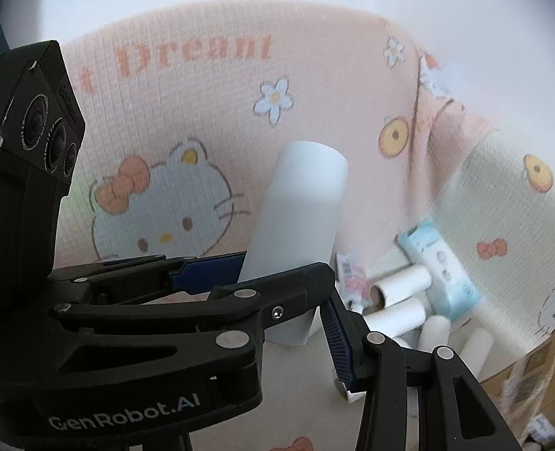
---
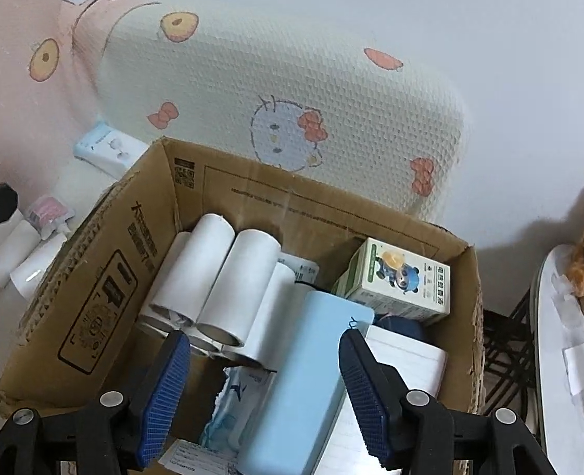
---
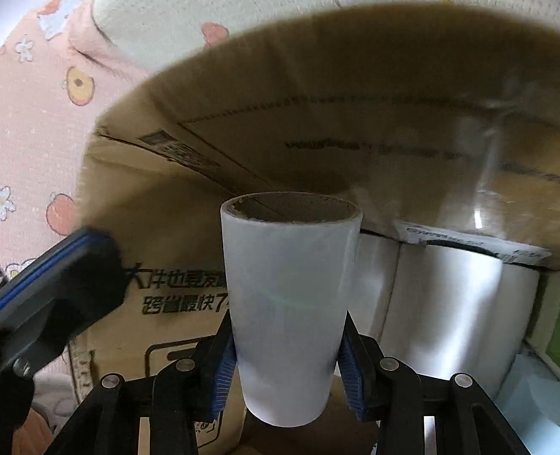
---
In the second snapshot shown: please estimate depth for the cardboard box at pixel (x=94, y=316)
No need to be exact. 22 cm
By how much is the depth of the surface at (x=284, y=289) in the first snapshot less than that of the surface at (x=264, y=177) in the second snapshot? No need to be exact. 18 cm
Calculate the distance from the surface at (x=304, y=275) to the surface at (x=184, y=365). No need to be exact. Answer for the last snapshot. 5 cm
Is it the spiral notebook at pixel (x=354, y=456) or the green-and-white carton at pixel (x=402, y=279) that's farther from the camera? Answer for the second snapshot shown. The green-and-white carton
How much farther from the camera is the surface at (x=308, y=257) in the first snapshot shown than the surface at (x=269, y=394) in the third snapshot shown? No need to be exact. 3 cm
